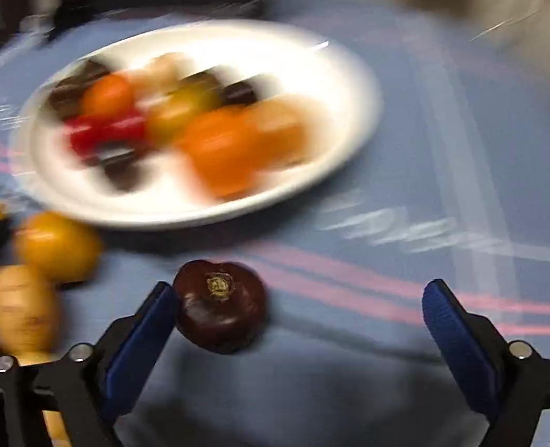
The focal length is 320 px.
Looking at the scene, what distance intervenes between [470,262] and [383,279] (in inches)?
2.06

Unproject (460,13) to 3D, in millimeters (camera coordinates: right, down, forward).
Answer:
(573, -653, 723)

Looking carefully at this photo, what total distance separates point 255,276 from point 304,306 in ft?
0.09

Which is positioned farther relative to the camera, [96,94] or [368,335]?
[96,94]

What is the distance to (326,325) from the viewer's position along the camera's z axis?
0.442ft

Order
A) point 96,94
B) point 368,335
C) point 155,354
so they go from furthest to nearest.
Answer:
point 96,94
point 368,335
point 155,354

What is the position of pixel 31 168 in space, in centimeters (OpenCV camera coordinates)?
(-14.5, -2.8, 14.8)

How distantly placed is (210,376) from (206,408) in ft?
0.05

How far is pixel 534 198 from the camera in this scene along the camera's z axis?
0.573ft

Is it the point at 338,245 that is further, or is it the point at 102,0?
the point at 102,0

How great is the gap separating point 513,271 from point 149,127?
22.6cm

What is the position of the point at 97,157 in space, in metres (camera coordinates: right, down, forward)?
(-0.100, -0.034, 0.157)

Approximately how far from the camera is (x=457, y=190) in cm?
18.0

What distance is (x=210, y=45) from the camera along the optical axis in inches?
10.74

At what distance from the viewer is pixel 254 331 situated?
12.2cm

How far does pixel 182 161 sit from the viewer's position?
6.16 inches

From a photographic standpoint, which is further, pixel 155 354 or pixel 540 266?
pixel 540 266

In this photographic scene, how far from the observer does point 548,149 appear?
0.21 m

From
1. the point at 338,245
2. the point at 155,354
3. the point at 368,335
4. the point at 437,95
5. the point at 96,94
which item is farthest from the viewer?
the point at 437,95

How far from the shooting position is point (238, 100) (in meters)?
0.19

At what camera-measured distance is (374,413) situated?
0.11 metres

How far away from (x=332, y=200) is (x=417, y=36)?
1.068 feet

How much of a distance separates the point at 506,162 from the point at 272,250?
19.1 centimetres
